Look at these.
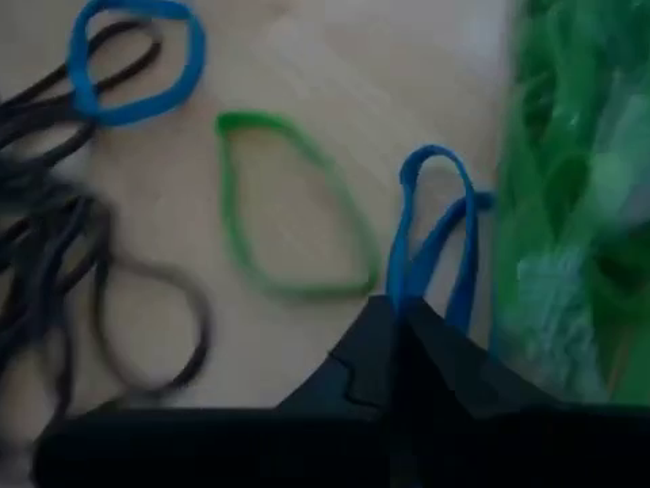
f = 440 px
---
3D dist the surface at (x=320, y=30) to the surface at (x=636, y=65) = 3.8 in
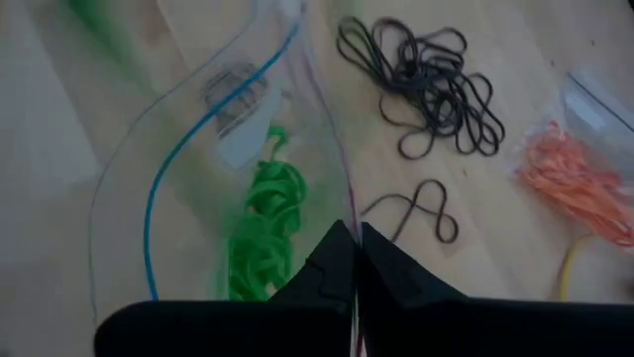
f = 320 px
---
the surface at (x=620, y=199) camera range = 11.4 in
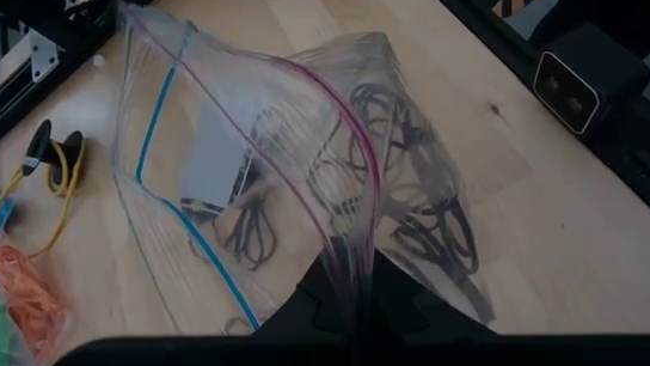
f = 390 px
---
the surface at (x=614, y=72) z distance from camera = 7.5 in
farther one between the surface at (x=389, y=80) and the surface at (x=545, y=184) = the surface at (x=389, y=80)
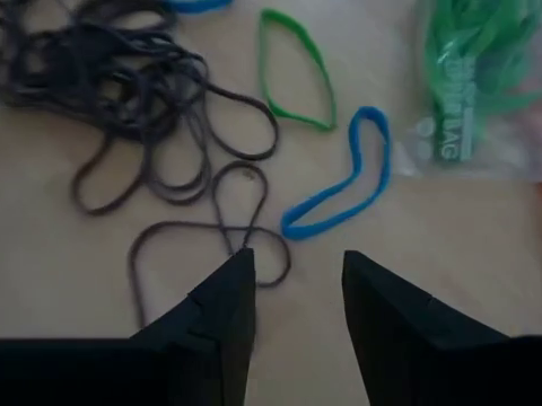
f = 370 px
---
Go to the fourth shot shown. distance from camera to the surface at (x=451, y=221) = 6.5 in
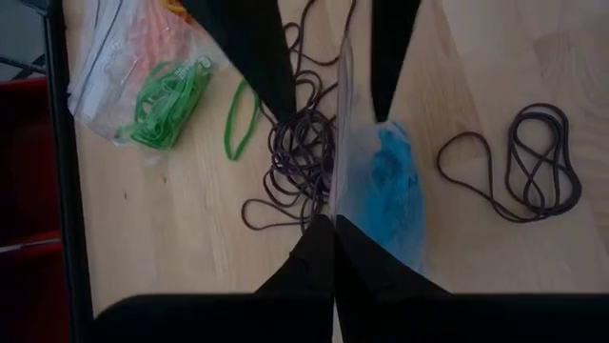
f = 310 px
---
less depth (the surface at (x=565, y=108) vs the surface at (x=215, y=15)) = the surface at (x=215, y=15)
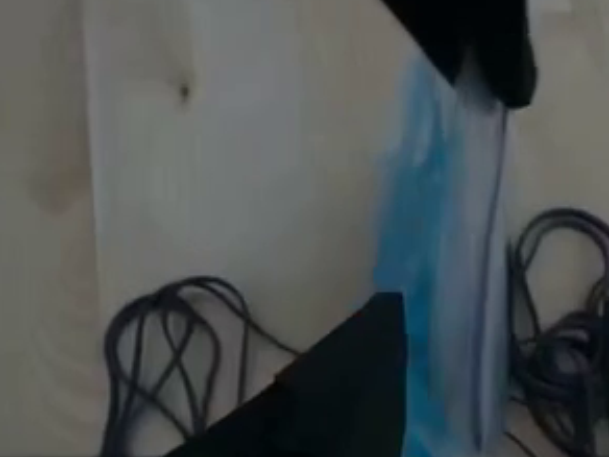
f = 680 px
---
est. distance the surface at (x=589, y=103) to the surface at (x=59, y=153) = 8.5 in
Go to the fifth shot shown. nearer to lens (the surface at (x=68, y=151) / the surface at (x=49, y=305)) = the surface at (x=68, y=151)
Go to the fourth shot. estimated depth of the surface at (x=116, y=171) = 6.5 in
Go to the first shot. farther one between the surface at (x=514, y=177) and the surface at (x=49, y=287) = the surface at (x=49, y=287)
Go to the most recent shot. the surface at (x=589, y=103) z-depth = 10.8 in
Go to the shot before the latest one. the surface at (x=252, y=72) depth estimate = 3.8 in
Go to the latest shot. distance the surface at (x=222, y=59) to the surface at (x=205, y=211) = 2.8 in
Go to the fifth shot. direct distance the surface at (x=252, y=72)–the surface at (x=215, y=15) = 0.8 in
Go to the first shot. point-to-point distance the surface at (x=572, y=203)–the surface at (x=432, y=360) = 1.9 in
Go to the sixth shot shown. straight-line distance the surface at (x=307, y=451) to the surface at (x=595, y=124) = 9.9 in
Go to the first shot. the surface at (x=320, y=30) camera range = 5.9 in
